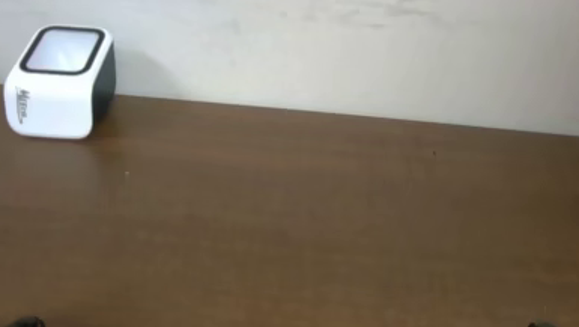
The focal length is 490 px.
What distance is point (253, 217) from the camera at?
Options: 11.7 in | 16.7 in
16.7 in
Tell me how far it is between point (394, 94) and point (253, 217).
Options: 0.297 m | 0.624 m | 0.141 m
0.297 m
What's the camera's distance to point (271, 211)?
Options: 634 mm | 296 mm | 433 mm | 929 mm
433 mm
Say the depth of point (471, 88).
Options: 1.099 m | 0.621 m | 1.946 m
0.621 m
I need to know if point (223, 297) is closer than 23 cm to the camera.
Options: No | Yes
No
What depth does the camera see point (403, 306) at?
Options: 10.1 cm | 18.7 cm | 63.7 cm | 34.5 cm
34.5 cm
